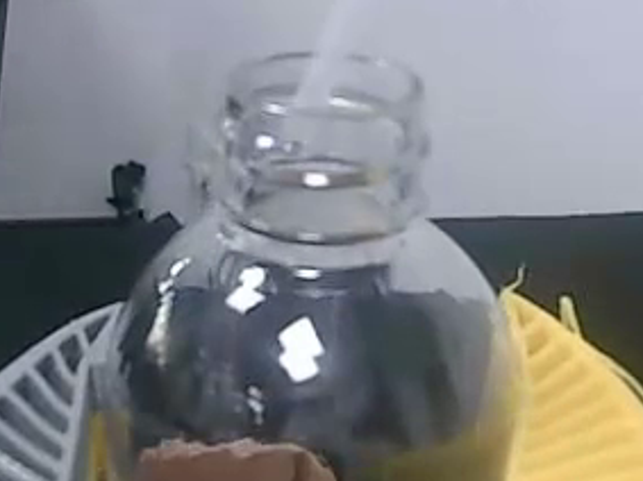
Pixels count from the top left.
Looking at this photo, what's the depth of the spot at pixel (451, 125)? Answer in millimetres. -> 1159 mm.
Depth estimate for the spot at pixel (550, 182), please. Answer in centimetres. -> 102.7 cm.
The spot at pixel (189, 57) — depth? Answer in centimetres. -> 179.5 cm.
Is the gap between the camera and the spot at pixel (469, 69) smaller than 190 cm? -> Yes.
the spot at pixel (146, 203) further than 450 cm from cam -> No.
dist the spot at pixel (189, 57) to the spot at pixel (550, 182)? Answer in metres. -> 0.934 m.
